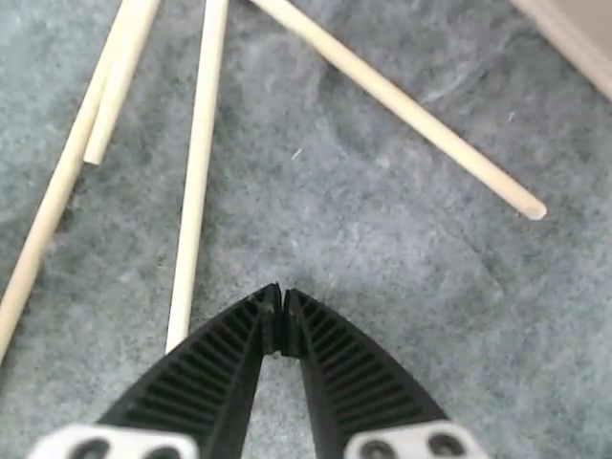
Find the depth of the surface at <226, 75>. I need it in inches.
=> 4.9 inches.
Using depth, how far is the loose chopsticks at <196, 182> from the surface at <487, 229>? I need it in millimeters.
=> 87 millimeters.
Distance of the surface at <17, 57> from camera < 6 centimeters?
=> No.
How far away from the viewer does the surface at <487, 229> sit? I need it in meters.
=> 0.130 meters.
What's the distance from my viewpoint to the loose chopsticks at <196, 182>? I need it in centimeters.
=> 12.3 centimeters.
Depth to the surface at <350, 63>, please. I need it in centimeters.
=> 12.3 centimeters.
